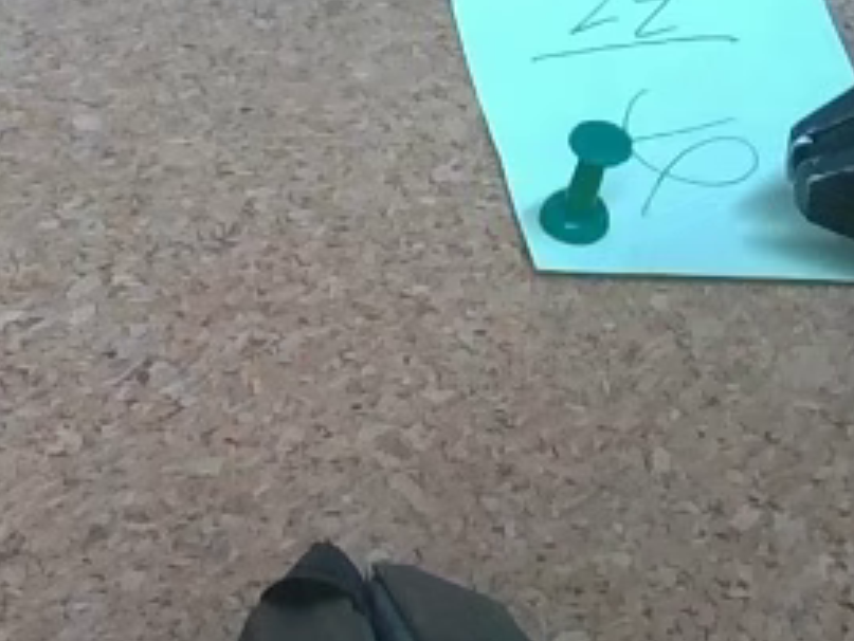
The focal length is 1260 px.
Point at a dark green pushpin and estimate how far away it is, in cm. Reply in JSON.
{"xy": [573, 217], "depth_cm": 14.3}
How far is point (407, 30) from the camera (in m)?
0.170
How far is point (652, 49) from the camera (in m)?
0.171
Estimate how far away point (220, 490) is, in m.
0.117
